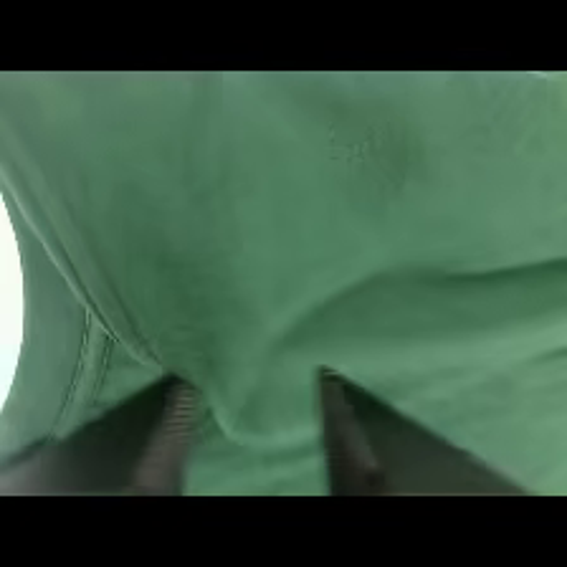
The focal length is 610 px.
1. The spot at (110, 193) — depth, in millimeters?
The spot at (110, 193) sits about 199 millimeters away.
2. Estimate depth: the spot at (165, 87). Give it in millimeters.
The camera is 191 millimeters from the spot at (165, 87).
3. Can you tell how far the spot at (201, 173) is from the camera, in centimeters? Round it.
Depth: 21 centimeters.
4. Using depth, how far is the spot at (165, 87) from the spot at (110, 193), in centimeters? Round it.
Approximately 4 centimeters.
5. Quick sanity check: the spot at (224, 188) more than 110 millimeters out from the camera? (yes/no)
Yes
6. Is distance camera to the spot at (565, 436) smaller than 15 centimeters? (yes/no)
No
